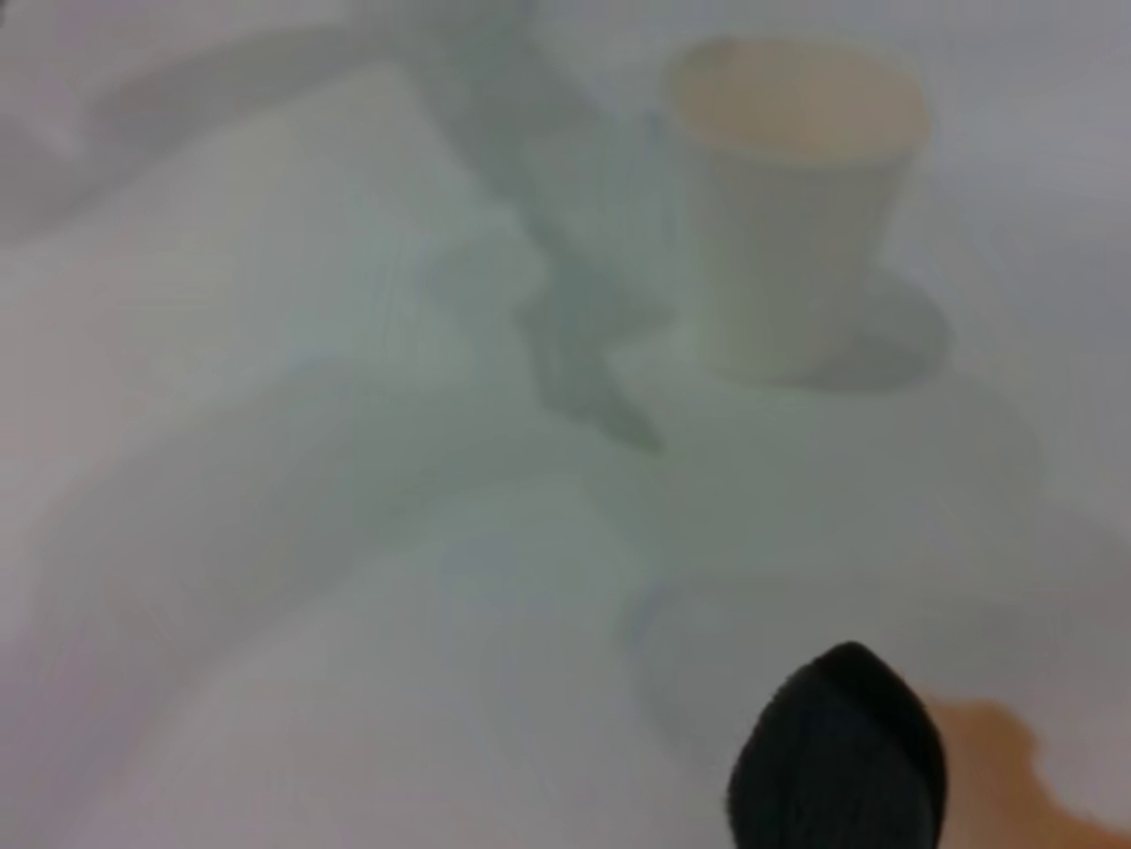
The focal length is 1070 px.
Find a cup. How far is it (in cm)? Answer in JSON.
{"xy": [796, 202], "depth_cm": 28.6}
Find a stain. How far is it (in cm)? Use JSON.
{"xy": [999, 763], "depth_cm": 24.7}
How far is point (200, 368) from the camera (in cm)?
33.8
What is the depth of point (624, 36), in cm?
50.2
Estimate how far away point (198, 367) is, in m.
0.339
